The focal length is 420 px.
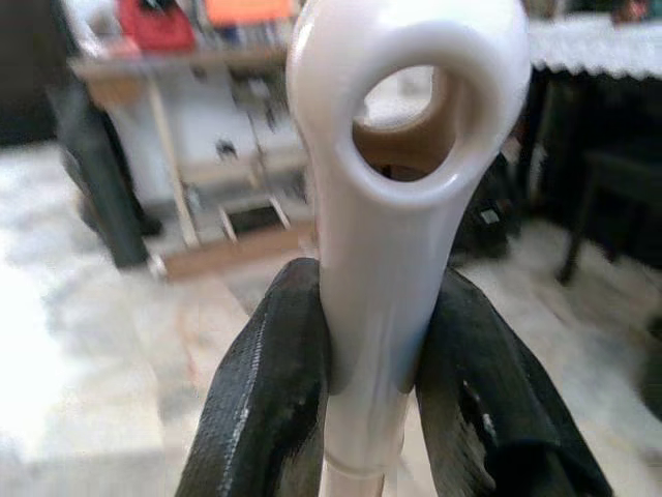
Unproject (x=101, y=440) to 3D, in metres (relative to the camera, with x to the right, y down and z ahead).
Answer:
(-0.561, 0.464, 1.012)

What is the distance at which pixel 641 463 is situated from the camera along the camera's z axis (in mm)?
908

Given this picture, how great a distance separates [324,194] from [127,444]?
1.160m

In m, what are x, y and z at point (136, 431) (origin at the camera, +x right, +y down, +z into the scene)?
(-0.486, 0.448, 1.027)

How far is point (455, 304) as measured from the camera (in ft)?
0.250

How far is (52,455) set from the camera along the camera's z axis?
0.987 m

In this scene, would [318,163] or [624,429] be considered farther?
[624,429]

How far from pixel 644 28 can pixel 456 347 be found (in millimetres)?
1416

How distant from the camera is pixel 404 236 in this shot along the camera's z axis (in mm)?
61

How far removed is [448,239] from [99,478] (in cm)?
114.6

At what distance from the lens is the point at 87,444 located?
39.51 inches

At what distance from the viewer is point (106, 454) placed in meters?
0.982

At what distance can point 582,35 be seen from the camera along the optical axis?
3.896ft

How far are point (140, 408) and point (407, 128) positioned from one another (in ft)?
3.983

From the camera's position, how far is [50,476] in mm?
946

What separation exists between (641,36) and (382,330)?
138.2 centimetres

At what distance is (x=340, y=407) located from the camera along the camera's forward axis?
0.295ft

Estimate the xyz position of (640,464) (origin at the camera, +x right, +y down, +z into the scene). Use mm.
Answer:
(653, 463, 906)
